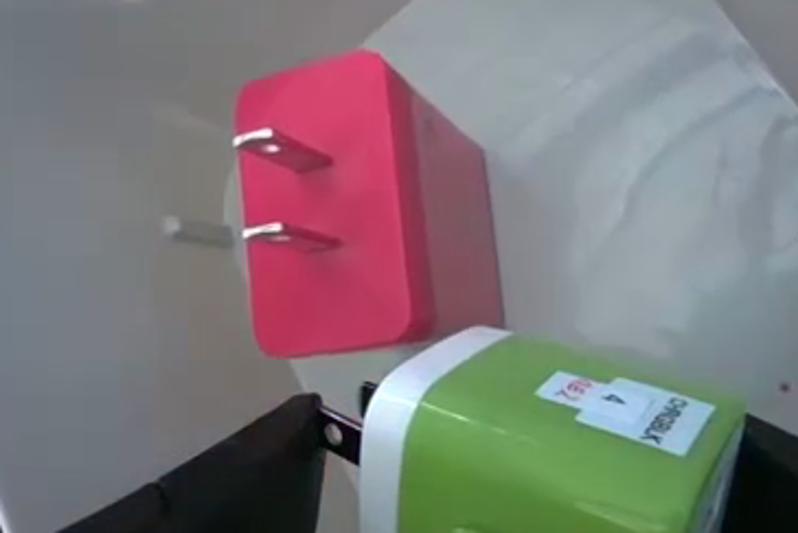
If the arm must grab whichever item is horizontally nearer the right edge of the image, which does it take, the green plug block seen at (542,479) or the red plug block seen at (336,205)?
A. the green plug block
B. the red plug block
A. the green plug block
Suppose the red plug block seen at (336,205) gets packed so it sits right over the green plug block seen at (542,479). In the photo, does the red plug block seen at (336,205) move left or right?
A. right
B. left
A. right
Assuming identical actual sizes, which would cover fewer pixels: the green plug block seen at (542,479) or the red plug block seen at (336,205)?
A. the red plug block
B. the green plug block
A. the red plug block
